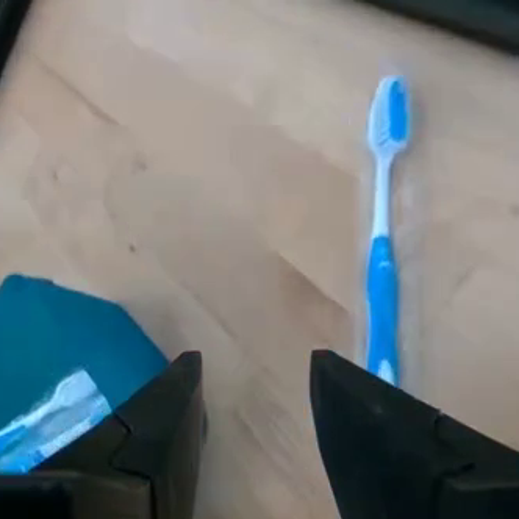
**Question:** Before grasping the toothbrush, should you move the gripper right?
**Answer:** yes

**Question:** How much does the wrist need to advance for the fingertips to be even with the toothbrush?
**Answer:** ~117 millimetres

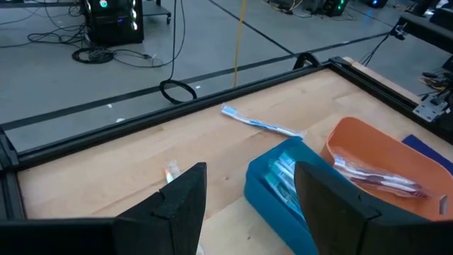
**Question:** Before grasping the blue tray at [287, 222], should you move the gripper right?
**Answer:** yes

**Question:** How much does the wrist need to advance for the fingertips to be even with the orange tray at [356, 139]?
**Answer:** ~335 millimetres

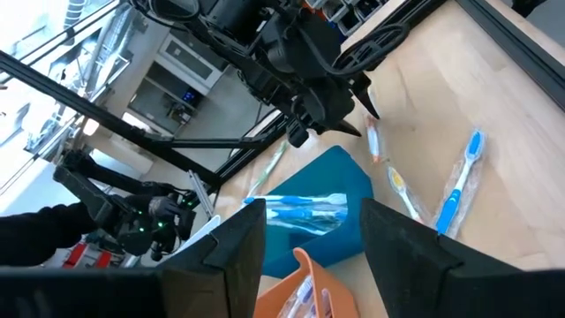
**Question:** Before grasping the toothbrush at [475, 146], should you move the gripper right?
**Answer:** yes

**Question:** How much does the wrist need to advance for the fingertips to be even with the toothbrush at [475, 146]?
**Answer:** ~174 millimetres

